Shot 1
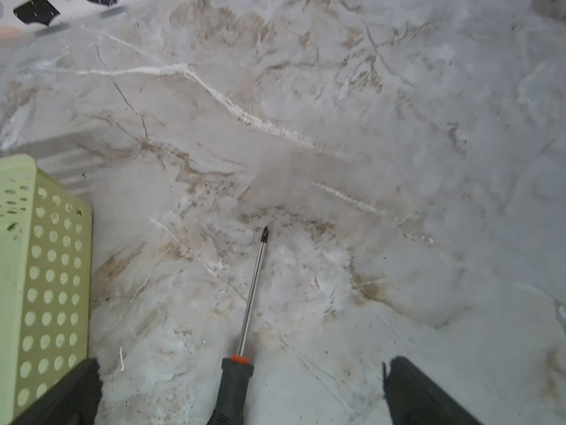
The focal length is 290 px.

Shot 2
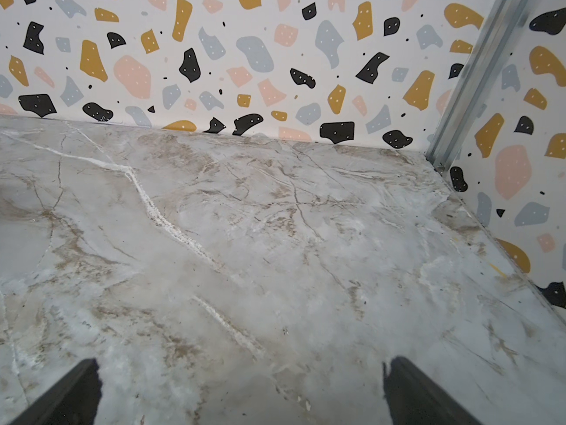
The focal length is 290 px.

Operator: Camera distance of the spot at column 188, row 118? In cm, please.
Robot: 46 centimetres
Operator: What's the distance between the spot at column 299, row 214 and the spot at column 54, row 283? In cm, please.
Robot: 23 centimetres
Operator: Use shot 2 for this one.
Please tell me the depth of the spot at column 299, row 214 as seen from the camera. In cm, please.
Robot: 33 centimetres
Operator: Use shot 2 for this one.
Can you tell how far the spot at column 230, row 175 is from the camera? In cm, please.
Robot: 36 centimetres
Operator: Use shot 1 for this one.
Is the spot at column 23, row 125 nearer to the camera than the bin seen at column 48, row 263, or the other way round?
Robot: The bin seen at column 48, row 263
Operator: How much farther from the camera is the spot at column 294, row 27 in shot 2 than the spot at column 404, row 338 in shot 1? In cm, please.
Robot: 16 centimetres
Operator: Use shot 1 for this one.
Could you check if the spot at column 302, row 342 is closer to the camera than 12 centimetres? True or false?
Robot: False
